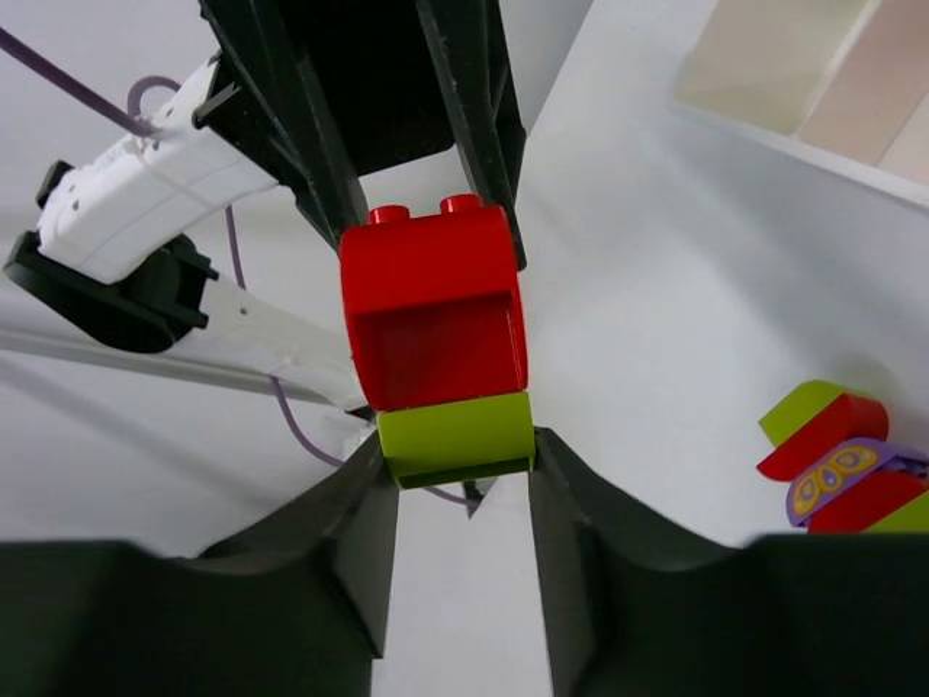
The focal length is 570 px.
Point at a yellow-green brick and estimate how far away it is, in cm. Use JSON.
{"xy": [456, 442], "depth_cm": 12.2}
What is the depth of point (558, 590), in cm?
10.0
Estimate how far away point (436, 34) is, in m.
0.14
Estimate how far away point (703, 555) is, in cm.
6.7
